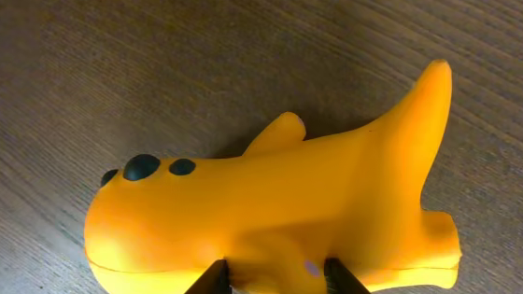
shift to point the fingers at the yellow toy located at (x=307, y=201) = 0.4 inches to the right and 0.6 inches up
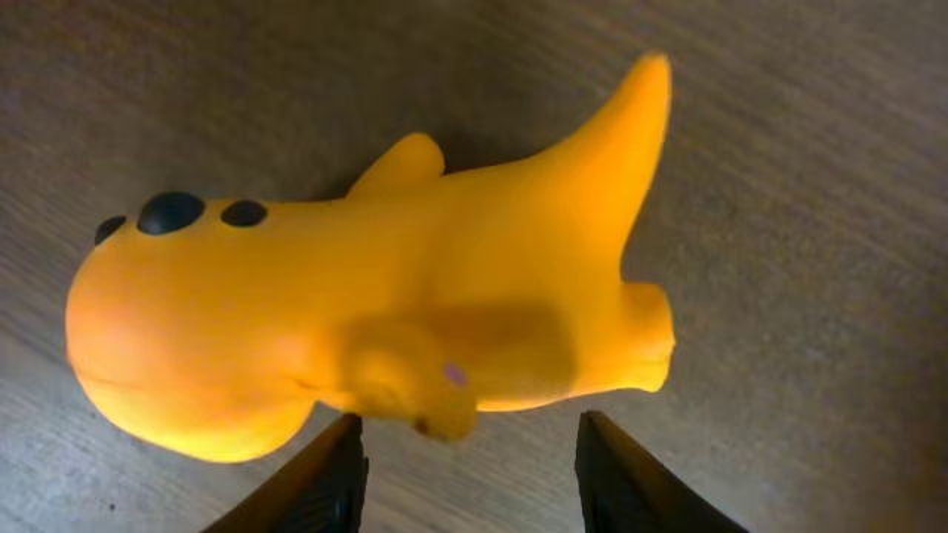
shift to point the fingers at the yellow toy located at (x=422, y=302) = 0.4 inches to the left and 0.7 inches up
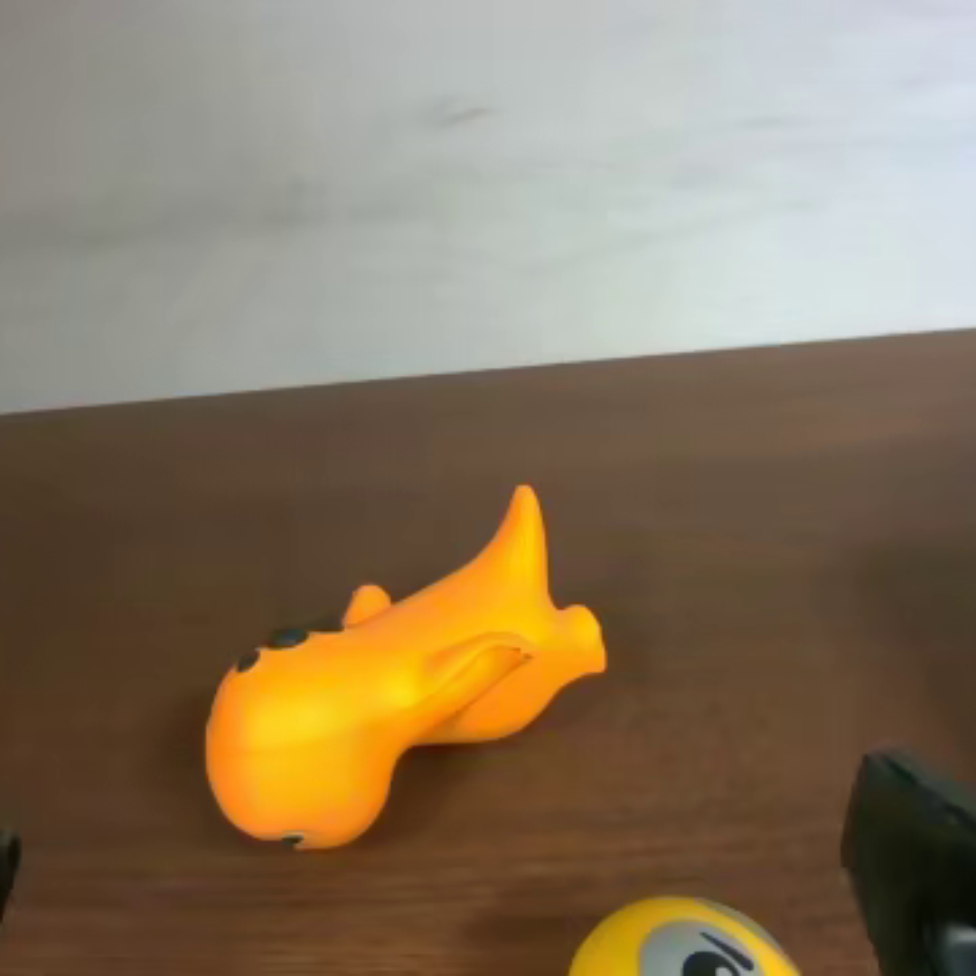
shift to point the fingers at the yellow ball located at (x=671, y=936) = 2.1 inches to the right and 4.0 inches down
